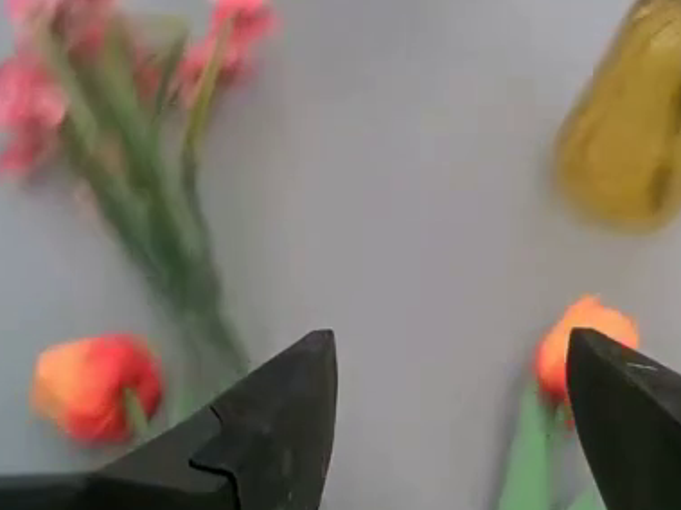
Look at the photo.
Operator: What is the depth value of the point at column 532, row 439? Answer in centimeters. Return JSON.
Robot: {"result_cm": 21.1}
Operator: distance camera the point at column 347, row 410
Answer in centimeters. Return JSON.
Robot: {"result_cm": 22.2}
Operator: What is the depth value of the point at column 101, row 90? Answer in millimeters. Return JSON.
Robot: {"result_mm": 260}
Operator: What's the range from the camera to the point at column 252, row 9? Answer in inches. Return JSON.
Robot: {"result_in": 11.1}
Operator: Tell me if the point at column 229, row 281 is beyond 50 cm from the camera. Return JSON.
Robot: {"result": false}
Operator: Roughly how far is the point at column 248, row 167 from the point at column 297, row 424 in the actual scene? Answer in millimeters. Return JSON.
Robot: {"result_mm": 218}
